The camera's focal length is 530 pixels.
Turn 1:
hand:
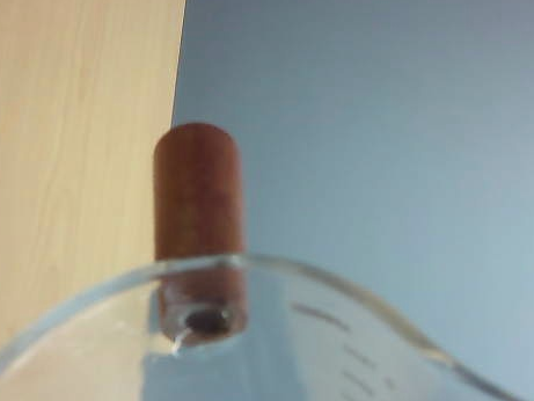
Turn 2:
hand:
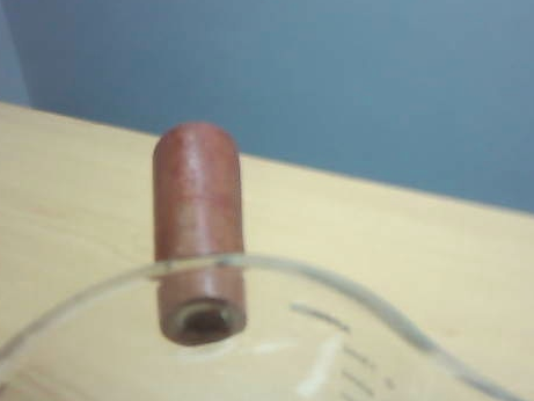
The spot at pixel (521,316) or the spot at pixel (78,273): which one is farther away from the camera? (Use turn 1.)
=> the spot at pixel (521,316)
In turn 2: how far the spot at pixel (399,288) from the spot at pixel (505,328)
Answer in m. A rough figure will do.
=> about 0.08 m
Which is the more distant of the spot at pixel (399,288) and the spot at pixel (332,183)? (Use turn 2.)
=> the spot at pixel (332,183)
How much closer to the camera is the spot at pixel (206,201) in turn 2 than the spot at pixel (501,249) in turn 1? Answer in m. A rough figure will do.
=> 0.62 m
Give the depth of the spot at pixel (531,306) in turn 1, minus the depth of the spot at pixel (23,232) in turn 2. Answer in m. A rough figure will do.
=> 0.21 m
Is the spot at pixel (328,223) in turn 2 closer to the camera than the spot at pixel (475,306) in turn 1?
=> yes
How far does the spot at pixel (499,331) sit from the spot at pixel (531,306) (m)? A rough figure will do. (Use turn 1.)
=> about 0.06 m
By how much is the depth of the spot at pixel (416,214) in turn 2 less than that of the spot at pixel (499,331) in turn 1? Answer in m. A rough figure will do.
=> 0.20 m
